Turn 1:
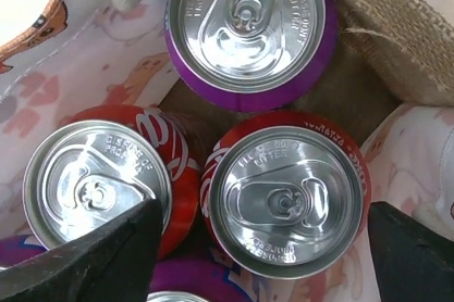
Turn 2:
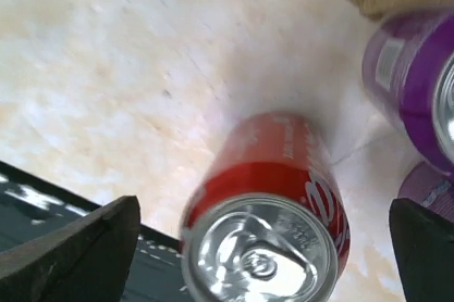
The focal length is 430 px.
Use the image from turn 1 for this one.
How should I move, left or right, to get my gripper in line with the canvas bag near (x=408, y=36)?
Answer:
Right
